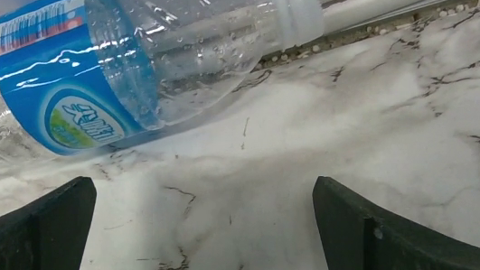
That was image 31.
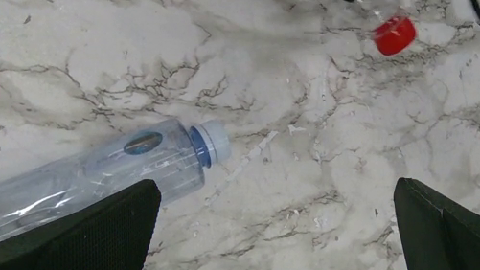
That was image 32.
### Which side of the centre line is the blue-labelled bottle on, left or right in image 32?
left

